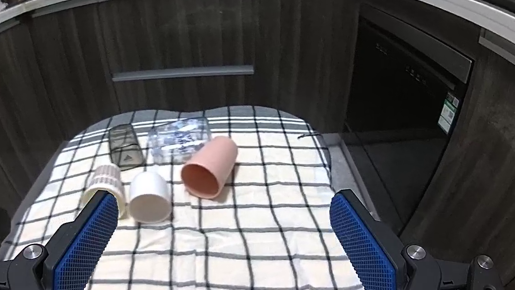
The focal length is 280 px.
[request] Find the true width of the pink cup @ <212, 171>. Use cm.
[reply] 6.7 cm.
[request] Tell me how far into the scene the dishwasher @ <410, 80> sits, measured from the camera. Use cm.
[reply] 62.6 cm.
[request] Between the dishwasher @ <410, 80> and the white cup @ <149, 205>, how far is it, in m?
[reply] 0.690 m.
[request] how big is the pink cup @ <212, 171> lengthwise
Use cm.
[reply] 12.1 cm.
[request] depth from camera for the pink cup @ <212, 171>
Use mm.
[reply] 435 mm.
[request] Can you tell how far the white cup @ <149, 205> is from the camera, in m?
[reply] 0.405 m.
